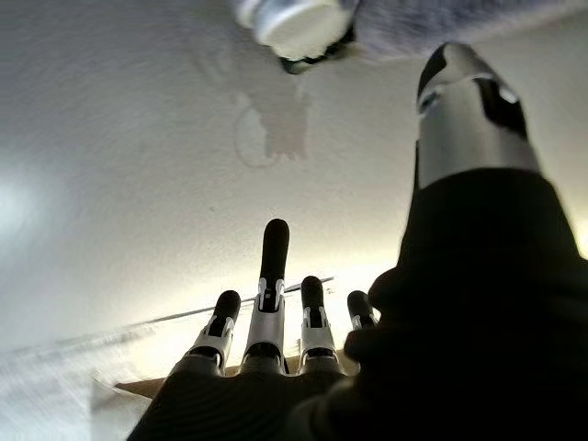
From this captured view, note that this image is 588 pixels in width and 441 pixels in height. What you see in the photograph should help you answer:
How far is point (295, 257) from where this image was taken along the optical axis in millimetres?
649

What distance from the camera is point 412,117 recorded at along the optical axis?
1.738ft

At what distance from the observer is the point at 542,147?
0.56 meters

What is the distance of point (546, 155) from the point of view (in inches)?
22.46
